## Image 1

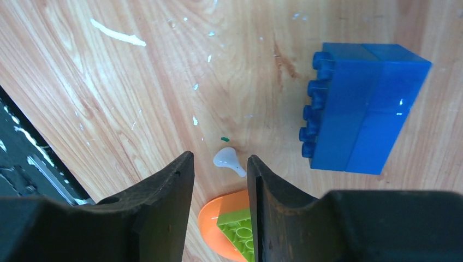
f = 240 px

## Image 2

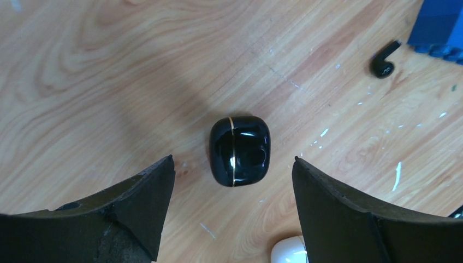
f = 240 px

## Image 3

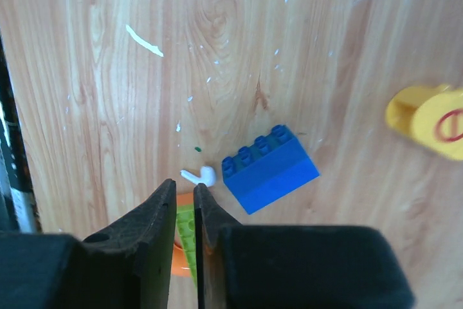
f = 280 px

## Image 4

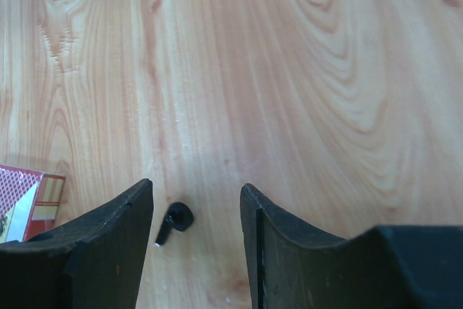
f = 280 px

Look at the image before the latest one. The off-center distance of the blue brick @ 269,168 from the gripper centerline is 6cm to the right.
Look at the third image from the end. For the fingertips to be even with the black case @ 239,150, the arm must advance 1cm.
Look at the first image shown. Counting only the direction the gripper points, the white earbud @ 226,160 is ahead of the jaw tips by 1cm.
